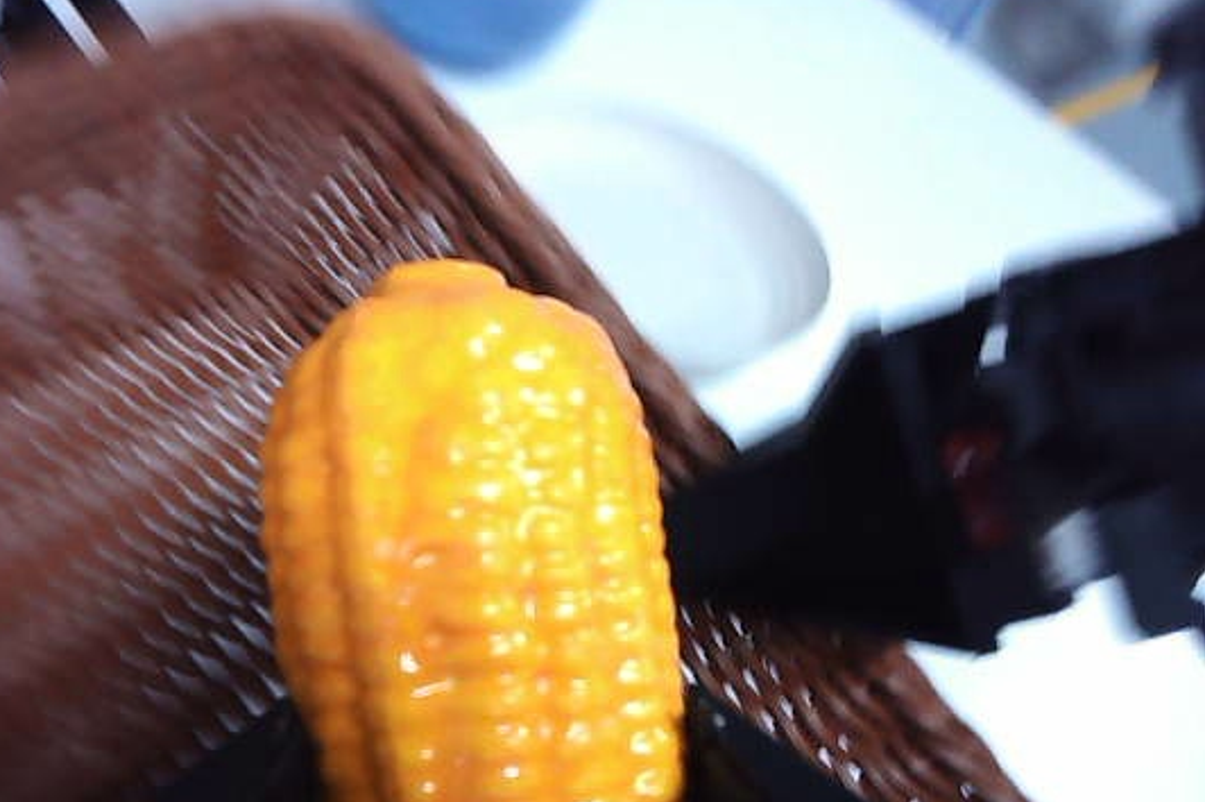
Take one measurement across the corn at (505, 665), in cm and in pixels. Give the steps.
Actual size ≈ 4.4 cm
Opposite edges: (295, 692), (675, 645)
Size in the image = √((675 − 295)² + (692 − 645)²) = 383 px
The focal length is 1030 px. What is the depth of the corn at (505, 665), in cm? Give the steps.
Depth = focal length × actual size ÷ size in the image = 1030 × 4.4 ÷ 383 = 11.8 cm
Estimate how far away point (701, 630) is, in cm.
26.0
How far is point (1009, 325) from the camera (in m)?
0.185
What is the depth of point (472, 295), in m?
0.119
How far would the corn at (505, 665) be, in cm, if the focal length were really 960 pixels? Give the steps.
Depth = focal length × actual size ÷ size in the image = 960 × 4.4 ÷ 383 = 11.0 cm
